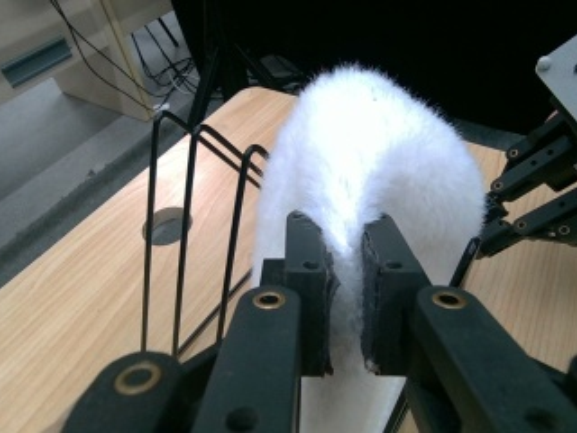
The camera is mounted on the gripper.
1. Assess if pixel 38,392 is at a larger distance from the camera than pixel 494,145.
A) No
B) Yes
A
2. Assess if pixel 91,148 is at a larger distance from the camera than pixel 154,65.
A) No
B) Yes
A
3. Assess if pixel 531,141 is at a larger distance from the camera than pixel 359,29.
A) No
B) Yes
A
4. What is the distance between the camera and pixel 98,49?
A) 0.95 m
B) 1.34 m
C) 1.89 m
D) 0.67 m
B
5. What is the direct line distance between pixel 38,392 and pixel 494,145?
A) 2.46 m
B) 1.31 m
B
6. What's the as-the-crow-flies distance from pixel 154,65 to pixel 98,49?
A) 0.56 m
B) 0.33 m
C) 0.19 m
A
